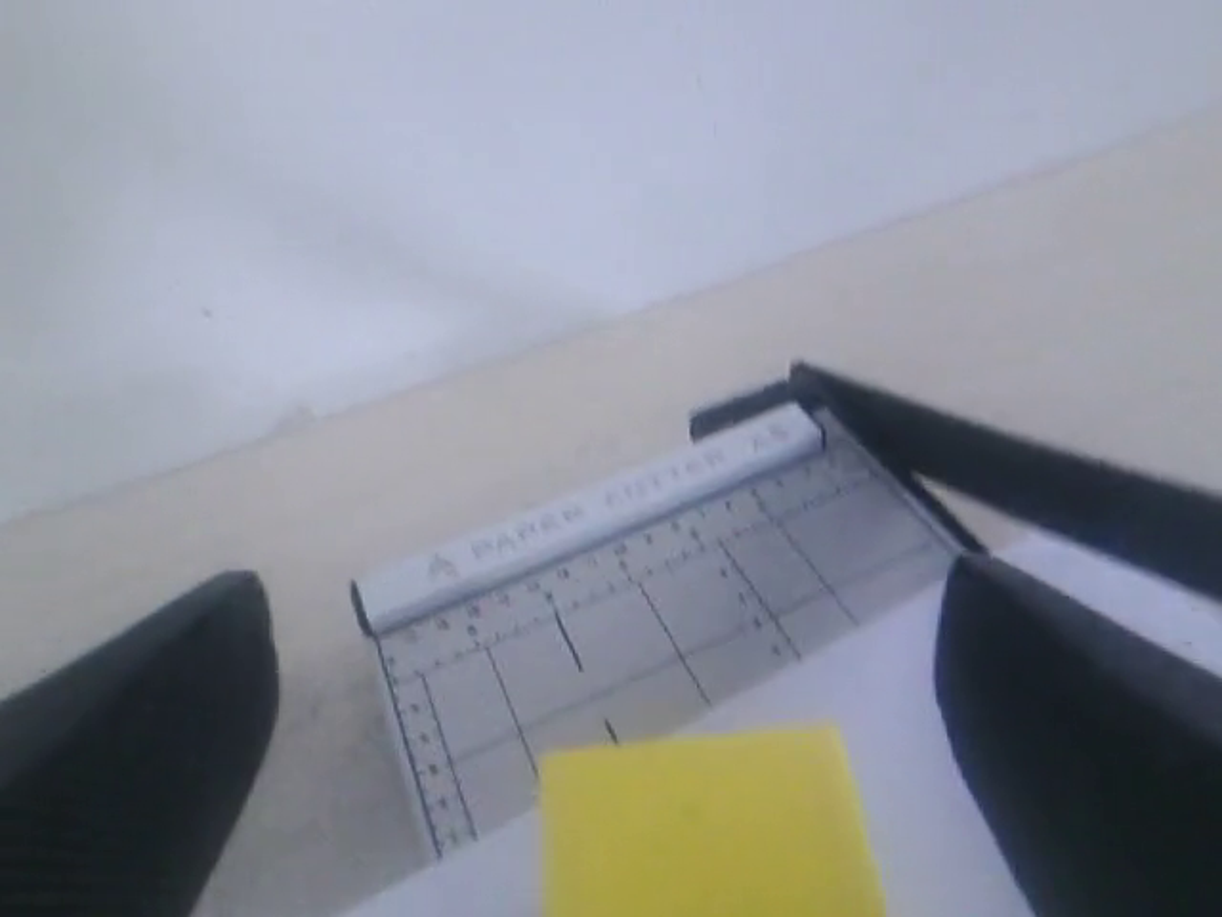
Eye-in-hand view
- From the image, estimate how long the grey gridded cutter board really is. Round it.
- 18 cm
- Quick one: depth of the grey gridded cutter board? Round it.
- 28 cm
